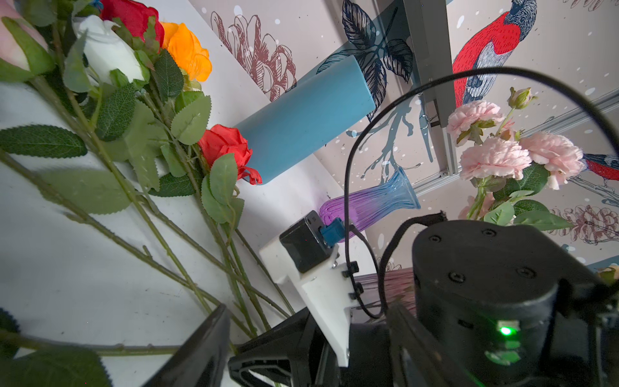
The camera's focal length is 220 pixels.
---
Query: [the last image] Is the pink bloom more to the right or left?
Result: right
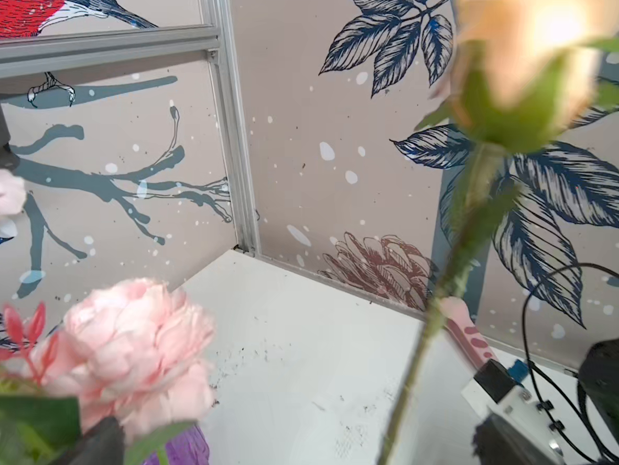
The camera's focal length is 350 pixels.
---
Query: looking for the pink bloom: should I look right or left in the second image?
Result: left
